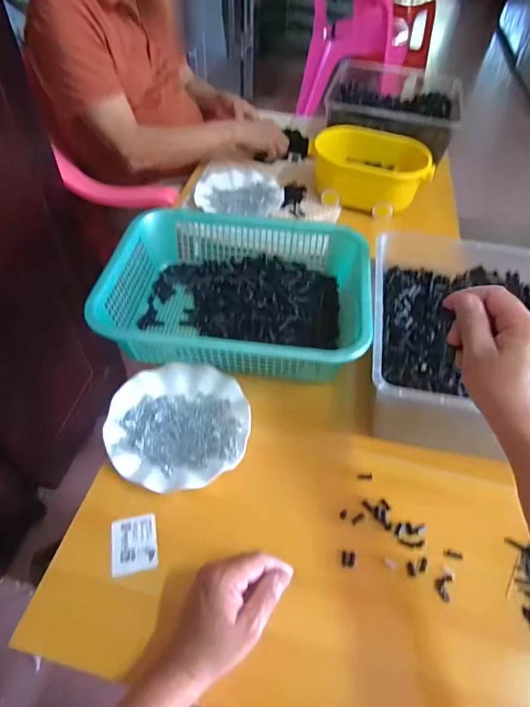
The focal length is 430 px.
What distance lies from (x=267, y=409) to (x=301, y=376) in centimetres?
7.0

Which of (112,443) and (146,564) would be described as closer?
(146,564)

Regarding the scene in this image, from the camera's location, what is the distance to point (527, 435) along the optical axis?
336 millimetres

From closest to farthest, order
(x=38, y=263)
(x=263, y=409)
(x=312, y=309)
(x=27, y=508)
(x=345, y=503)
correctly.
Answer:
(x=345, y=503) → (x=263, y=409) → (x=312, y=309) → (x=38, y=263) → (x=27, y=508)

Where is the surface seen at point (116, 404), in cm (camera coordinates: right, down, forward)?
(-19.7, 6.7, 57.7)

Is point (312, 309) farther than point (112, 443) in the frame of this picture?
Yes

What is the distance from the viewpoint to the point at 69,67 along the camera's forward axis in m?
0.848

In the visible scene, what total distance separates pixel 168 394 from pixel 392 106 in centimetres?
98.4

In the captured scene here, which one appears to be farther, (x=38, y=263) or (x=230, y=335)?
(x=38, y=263)

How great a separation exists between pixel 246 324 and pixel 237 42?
2.129 meters

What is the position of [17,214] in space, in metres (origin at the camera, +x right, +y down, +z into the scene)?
(-0.397, -0.223, 0.697)

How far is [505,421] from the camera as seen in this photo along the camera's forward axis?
1.143 ft

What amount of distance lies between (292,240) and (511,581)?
0.574 m

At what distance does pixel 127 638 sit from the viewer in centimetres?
43.0

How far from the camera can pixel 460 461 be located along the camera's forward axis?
1.825 feet

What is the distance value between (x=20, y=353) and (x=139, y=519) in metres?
0.451

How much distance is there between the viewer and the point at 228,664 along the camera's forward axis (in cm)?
38.4

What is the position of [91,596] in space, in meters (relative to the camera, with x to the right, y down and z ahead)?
(-0.180, 0.251, 0.451)

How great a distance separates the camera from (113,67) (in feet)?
2.928

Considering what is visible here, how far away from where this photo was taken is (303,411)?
0.638 metres

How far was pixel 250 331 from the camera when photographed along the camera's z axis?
66.5cm

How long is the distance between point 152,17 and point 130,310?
72.6 cm

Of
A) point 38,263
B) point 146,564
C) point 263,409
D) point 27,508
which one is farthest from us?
point 27,508
